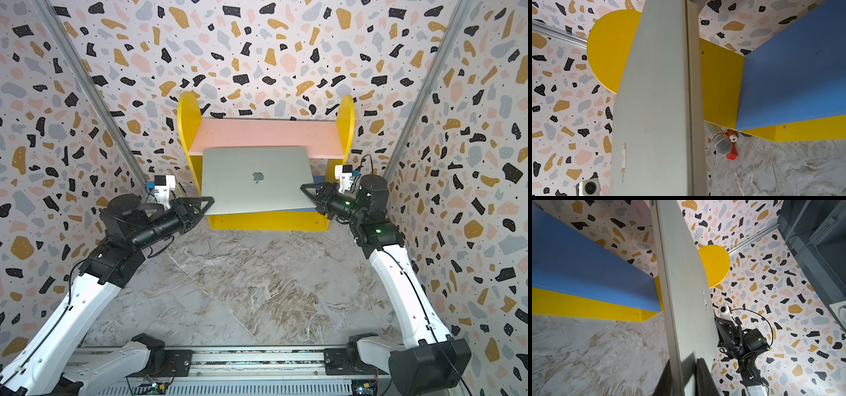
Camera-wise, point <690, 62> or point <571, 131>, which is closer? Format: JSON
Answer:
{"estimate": "point <690, 62>"}
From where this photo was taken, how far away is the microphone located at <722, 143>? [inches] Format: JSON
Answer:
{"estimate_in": 20.9}
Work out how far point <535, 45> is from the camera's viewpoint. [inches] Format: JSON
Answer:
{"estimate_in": 29.5}
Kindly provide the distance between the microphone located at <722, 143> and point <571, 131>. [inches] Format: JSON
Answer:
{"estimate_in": 23.1}
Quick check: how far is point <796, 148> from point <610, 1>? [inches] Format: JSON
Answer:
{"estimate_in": 25.5}
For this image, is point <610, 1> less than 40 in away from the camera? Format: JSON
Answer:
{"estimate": true}
